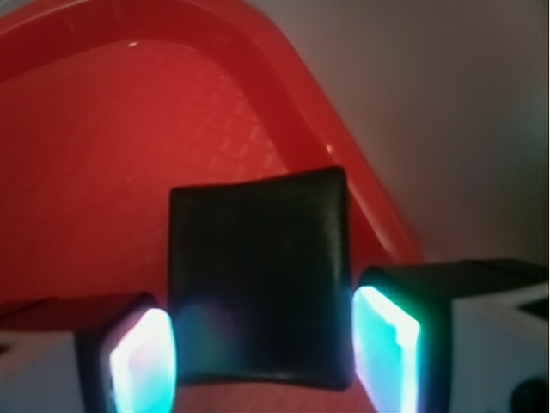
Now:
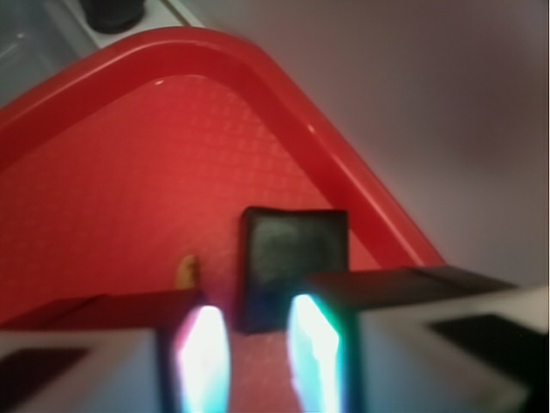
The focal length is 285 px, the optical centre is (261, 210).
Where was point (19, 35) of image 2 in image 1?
out of view
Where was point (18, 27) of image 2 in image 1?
out of view
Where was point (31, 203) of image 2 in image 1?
out of view
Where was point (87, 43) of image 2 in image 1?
out of view
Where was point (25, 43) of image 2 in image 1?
out of view
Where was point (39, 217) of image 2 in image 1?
out of view
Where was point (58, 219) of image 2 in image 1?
out of view
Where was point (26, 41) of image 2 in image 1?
out of view
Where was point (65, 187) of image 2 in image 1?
out of view
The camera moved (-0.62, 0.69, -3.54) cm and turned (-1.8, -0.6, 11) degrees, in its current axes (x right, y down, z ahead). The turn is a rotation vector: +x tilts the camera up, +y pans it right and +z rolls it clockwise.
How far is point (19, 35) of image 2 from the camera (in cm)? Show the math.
Match in image 1: out of view, so can't triangulate
Depth by eye: about 14.4 cm
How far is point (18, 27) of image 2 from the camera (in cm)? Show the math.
Match in image 1: out of view, so can't triangulate
Depth by eye: about 14.5 cm
